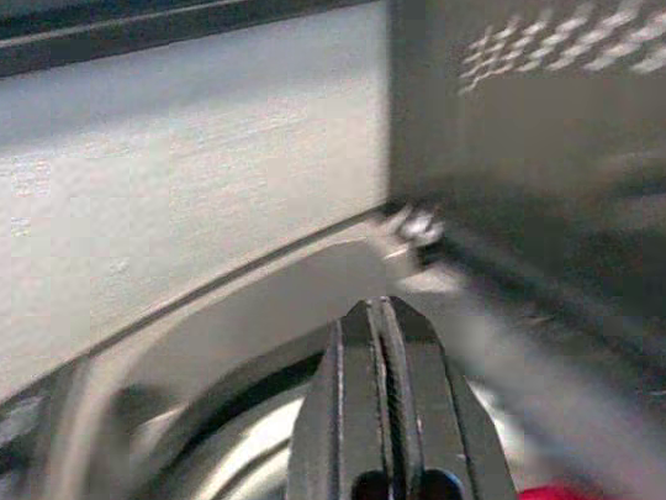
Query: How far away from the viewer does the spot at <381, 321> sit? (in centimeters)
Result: 9.4 centimetres
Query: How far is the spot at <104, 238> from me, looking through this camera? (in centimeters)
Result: 48.3 centimetres
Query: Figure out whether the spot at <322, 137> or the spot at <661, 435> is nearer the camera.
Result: the spot at <661, 435>
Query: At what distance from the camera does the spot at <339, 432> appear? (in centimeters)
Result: 7.2 centimetres
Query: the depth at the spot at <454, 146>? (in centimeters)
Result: 34.8 centimetres
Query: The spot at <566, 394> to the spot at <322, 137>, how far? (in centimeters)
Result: 36.1 centimetres
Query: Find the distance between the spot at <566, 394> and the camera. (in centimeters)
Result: 28.0 centimetres
